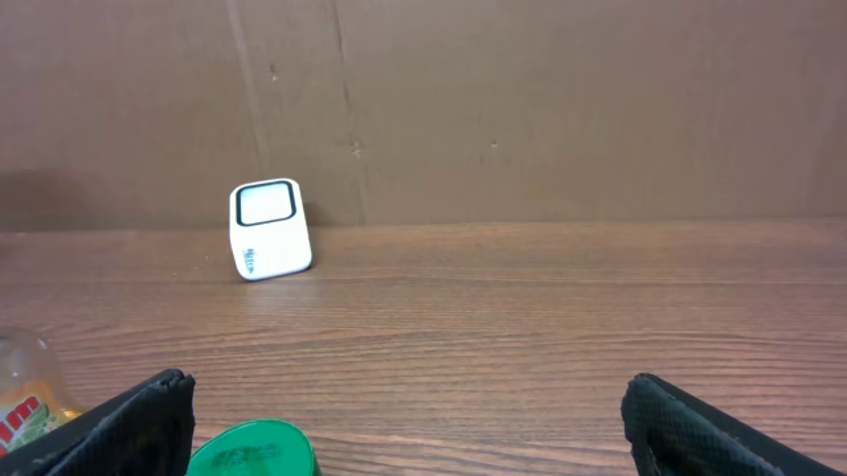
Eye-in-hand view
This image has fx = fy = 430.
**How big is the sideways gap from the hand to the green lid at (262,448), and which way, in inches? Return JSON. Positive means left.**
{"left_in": 3.0}

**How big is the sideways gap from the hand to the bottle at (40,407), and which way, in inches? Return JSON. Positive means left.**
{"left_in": 8.0}

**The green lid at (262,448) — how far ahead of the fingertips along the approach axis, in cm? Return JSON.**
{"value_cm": 7.3}

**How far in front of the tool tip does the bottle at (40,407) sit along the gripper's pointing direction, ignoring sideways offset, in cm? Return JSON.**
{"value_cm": 9.6}

